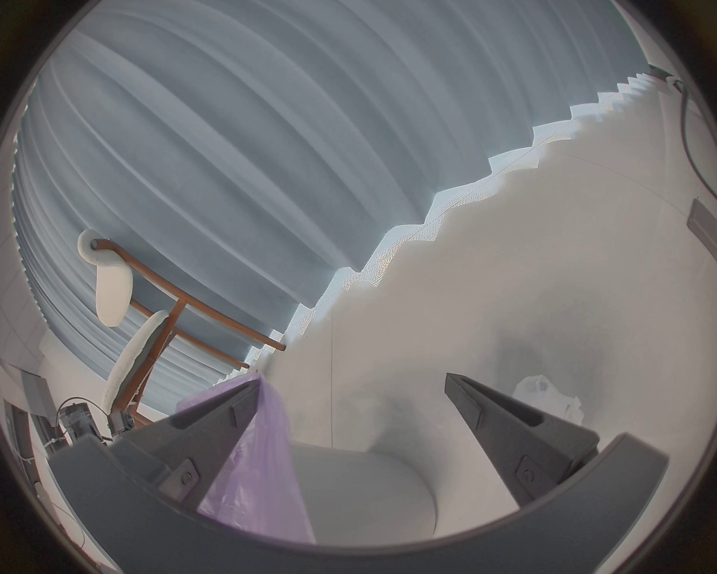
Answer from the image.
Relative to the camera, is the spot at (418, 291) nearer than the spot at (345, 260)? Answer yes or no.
Yes
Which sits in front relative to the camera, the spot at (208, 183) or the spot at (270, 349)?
spot at (208, 183)
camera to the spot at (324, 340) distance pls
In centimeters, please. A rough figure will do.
56
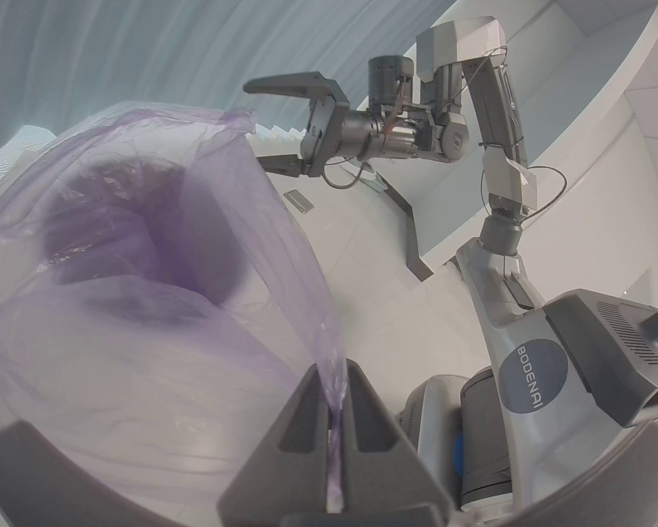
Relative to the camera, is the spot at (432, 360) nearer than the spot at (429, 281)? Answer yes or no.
Yes
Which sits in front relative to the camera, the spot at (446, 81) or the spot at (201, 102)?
spot at (446, 81)
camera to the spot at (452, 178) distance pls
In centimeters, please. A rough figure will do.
167
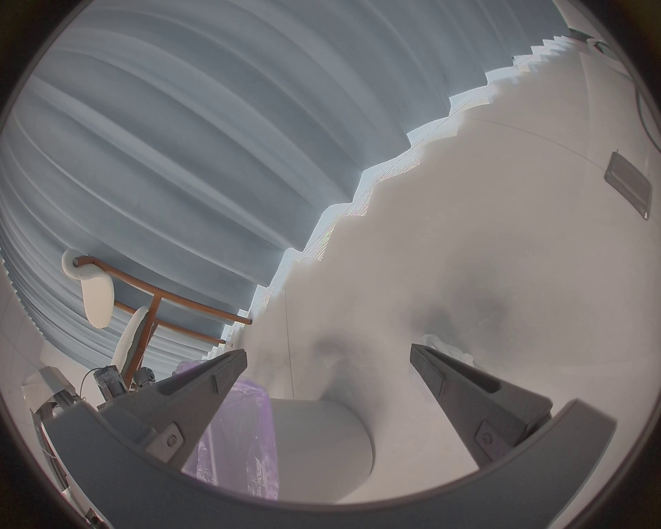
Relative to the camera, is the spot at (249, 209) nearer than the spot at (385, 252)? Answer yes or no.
No
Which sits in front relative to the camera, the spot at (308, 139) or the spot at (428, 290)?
spot at (428, 290)
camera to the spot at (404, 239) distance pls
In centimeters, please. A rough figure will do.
36
